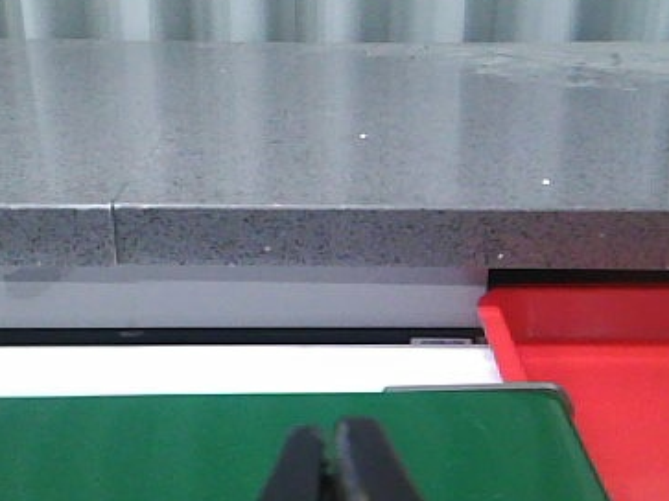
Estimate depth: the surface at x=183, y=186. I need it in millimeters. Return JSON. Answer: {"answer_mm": 555}
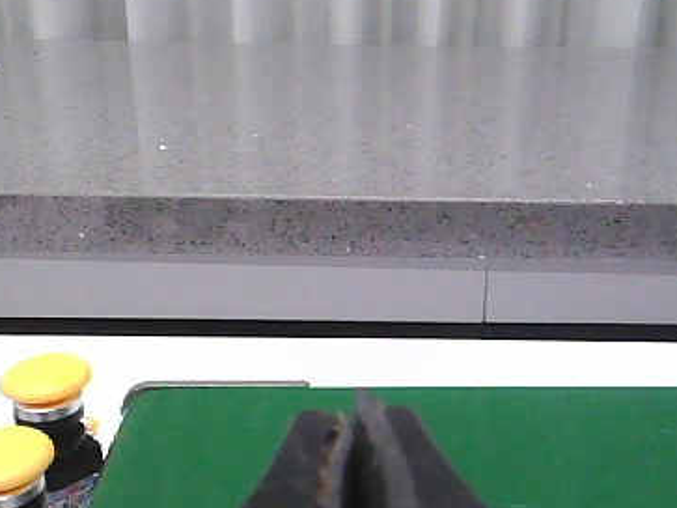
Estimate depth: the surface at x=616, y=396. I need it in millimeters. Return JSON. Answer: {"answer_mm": 392}
